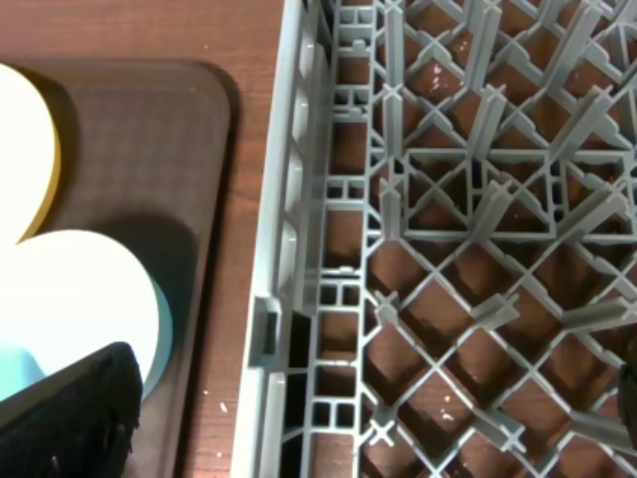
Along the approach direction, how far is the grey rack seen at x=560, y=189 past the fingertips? I'd say 21.3 cm.
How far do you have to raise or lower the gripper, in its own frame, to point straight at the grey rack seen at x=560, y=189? It's 4.9 cm down in the gripper's frame.
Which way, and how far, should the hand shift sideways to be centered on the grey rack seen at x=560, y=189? Just about 11.7 cm right.
